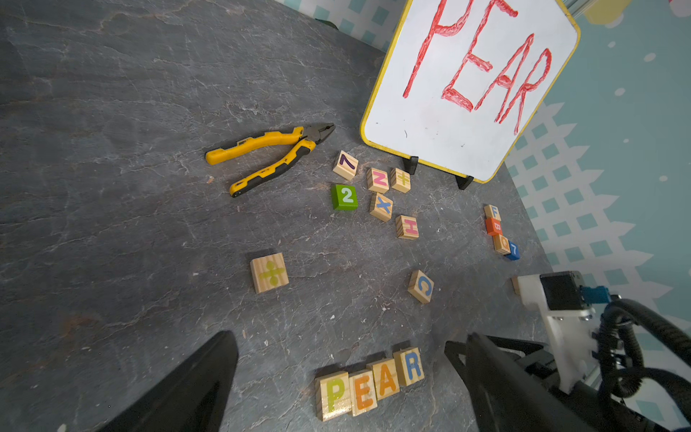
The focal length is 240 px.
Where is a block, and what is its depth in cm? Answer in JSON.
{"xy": [270, 275], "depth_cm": 23.2}
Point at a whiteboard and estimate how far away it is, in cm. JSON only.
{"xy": [471, 44], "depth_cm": 34.5}
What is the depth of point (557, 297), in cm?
22.6
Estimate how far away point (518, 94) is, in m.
0.431
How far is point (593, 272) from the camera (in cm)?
55.1
